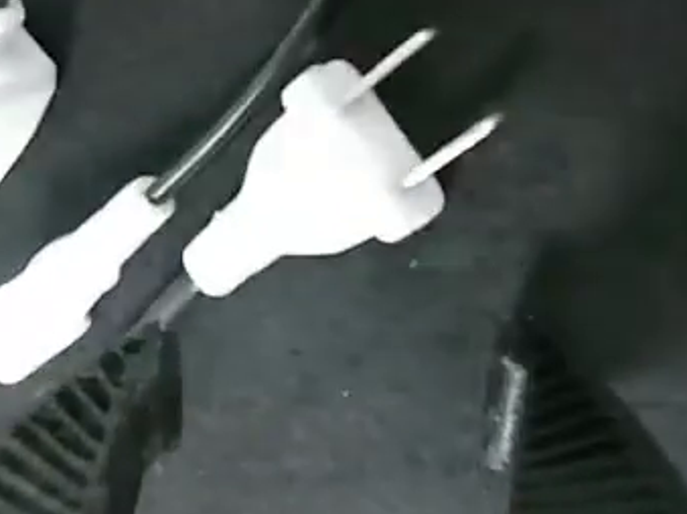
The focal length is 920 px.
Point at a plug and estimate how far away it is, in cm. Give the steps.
Location: (33, 316)
Edge pixels: (32, 259), (86, 330)
Size in the image = √((86 - 32)² + (330 - 259)²) = 89 px
Actual size ≈ 1.4 cm
Depth = focal length × actual size / size in the image = 920 × 1.4 / 89 = 14.5 cm
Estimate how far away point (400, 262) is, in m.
0.12
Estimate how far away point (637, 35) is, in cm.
9.8
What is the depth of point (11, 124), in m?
0.14
